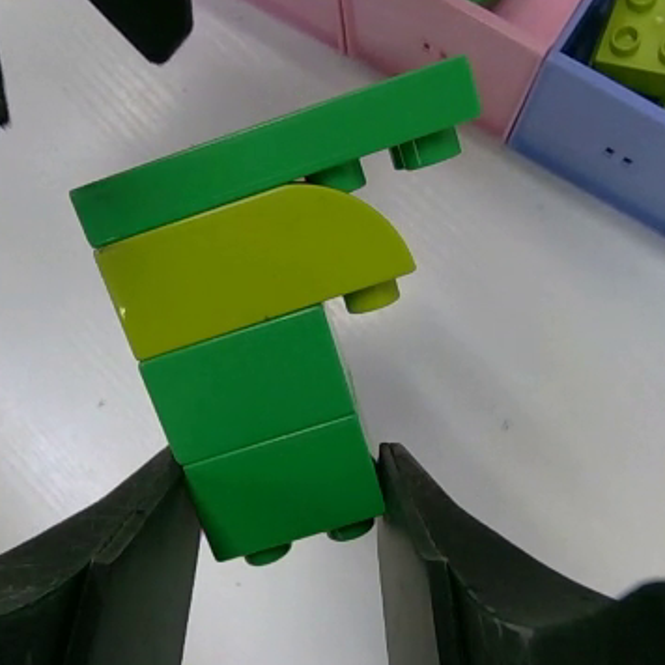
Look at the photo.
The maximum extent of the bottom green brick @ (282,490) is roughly 3.1 cm.
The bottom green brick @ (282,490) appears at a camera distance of 12.6 cm.
